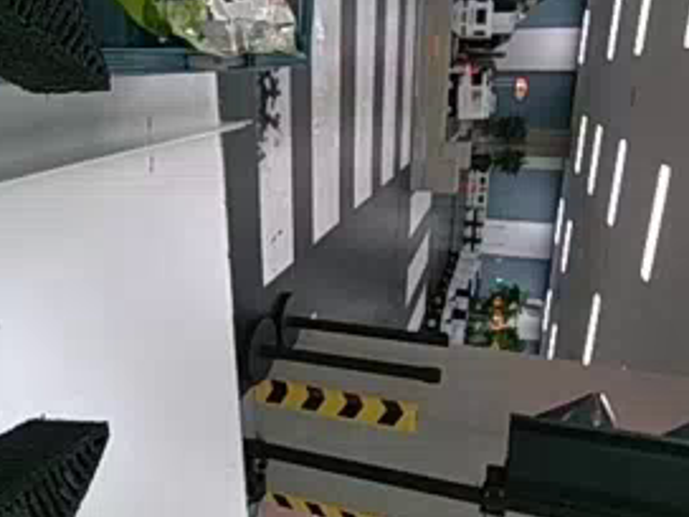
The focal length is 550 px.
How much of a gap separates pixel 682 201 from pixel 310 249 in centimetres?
384.0

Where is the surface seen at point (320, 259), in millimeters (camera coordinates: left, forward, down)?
(161, 3565, 8)

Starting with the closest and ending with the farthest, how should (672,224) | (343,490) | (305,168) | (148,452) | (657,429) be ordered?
(148,452), (657,429), (343,490), (305,168), (672,224)

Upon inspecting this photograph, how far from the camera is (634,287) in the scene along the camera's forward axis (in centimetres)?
657.1

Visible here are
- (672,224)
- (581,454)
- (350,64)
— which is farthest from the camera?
(672,224)

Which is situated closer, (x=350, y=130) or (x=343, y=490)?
(x=343, y=490)

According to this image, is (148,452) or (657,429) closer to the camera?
(148,452)

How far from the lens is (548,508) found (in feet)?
5.246

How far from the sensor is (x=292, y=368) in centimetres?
282.7

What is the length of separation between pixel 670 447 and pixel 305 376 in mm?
1636

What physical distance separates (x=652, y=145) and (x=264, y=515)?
5.924 m

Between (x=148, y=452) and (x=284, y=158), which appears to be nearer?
(x=148, y=452)

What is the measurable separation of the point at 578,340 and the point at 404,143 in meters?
5.393

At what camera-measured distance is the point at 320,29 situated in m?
3.067

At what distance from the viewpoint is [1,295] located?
0.374 meters

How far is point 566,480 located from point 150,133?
1.608 m

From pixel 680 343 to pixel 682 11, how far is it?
3.484m

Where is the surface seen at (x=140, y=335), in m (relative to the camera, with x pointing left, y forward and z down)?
(0.202, 0.534, 0.077)

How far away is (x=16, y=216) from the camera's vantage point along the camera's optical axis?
381mm

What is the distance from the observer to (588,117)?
11372mm

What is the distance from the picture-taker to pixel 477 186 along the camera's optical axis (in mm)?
14452

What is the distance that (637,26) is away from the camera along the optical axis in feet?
25.646

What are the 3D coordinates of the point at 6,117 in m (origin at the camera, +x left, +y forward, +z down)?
(0.238, 0.371, -0.099)
